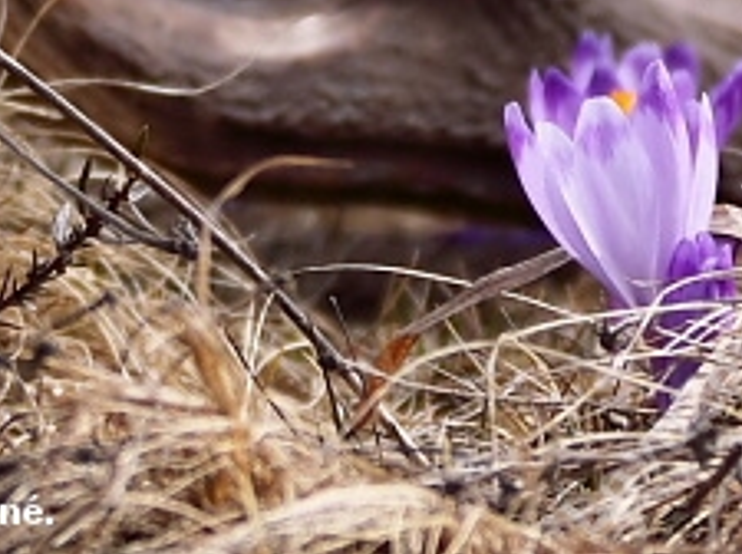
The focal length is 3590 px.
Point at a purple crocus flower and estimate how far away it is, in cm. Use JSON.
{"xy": [634, 176], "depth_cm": 65.8}
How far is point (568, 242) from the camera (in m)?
0.663
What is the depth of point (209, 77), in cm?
79.1
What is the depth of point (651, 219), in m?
0.660
